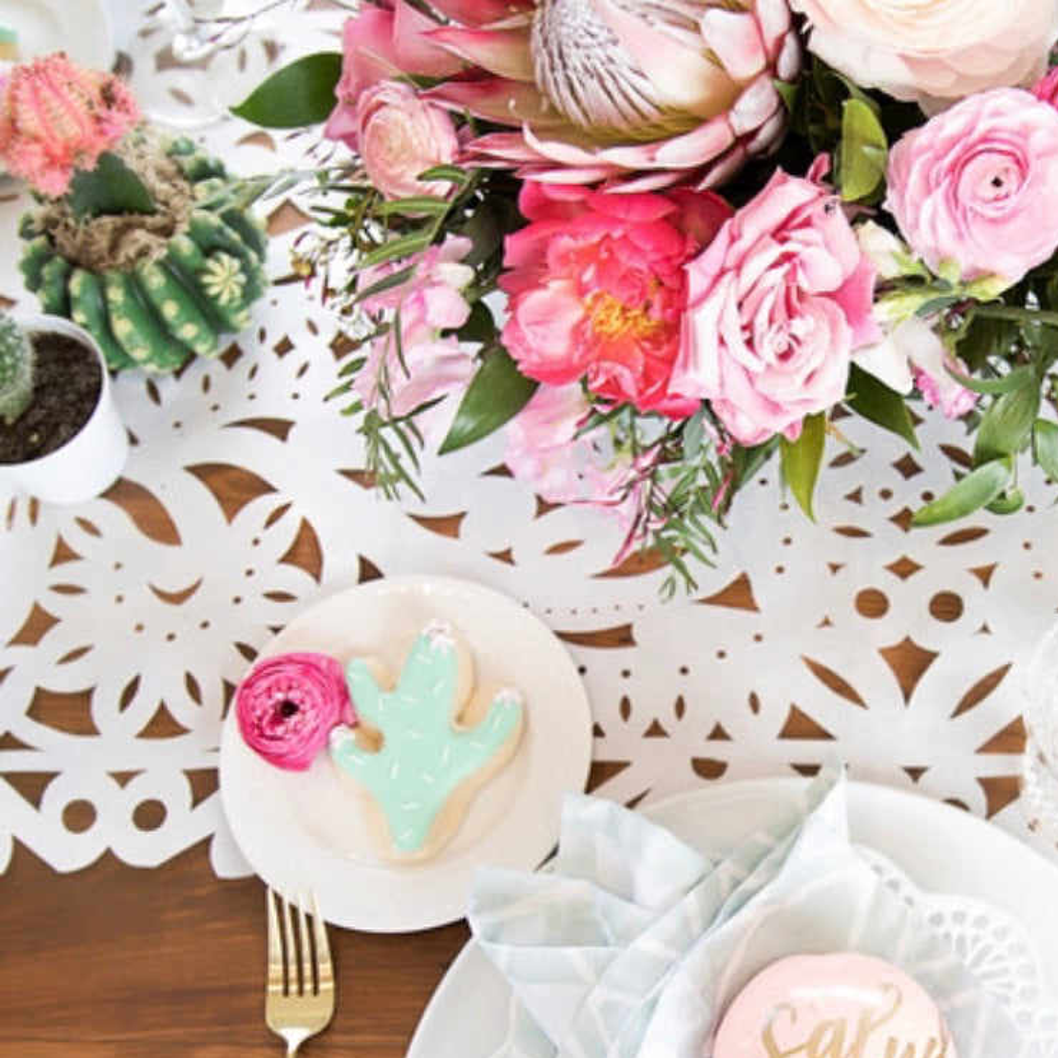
For the log: distance between the gold fork located at (297,1027) and the small white plate located at (337,812) (inches)? Just the number.
3.1
camera to the small white plate located at (337,812) distance pls
In inches, please. Just the number.
29.6
Length of the straight line joining the spot at (430,927) and the cactus sugar cookie located at (424,740) (inches)? Just the number.
2.6
The spot at (856,537) and the spot at (66,533): distance (inches)? Just the number.
12.2
